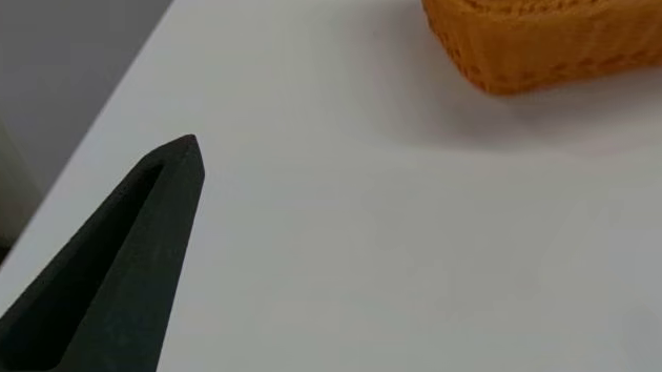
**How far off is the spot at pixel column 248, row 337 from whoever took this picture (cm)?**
34

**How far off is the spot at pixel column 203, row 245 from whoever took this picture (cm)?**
39

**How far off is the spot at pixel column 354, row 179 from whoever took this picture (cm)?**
42

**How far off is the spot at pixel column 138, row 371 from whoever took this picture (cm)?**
9

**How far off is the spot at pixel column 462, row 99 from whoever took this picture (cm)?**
47

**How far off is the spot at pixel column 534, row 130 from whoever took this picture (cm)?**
44

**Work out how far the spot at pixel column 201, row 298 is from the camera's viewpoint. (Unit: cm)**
36

